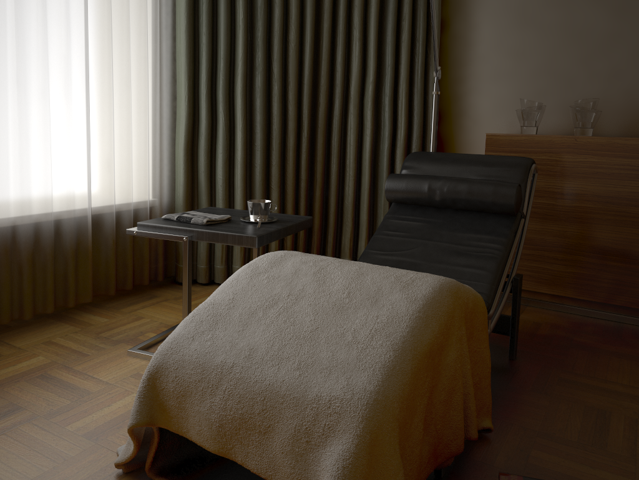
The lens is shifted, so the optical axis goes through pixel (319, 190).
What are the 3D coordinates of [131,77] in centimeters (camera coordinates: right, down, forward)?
(-94, -56, 276)

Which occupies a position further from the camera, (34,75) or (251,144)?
(251,144)

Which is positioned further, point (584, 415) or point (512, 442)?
point (584, 415)

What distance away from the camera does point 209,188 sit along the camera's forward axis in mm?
3032

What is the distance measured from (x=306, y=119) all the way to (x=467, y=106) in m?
1.04

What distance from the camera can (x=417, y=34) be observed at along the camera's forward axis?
324cm

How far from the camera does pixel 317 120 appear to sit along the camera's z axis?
3.19 meters

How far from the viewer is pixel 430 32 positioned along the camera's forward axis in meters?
3.27

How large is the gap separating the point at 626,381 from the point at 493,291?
63 cm

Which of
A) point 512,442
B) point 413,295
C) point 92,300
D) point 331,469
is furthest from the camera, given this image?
point 92,300

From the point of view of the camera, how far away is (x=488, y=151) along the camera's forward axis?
9.64 ft

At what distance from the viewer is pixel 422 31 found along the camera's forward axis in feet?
10.6

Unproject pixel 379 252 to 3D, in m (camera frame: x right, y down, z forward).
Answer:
(0.25, 0.25, 2.25)

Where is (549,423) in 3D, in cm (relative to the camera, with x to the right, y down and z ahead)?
(72, 73, 173)

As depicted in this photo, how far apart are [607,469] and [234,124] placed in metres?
2.28

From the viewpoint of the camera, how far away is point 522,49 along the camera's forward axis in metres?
3.23

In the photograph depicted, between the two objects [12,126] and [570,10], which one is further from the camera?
[570,10]

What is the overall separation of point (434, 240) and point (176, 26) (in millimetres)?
1782

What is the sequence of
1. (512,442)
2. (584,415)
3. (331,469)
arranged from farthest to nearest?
(584,415)
(512,442)
(331,469)

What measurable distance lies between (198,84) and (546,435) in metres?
2.32

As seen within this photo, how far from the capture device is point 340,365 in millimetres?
1171

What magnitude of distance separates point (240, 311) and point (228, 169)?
1713 mm

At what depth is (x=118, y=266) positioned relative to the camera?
2.81 meters
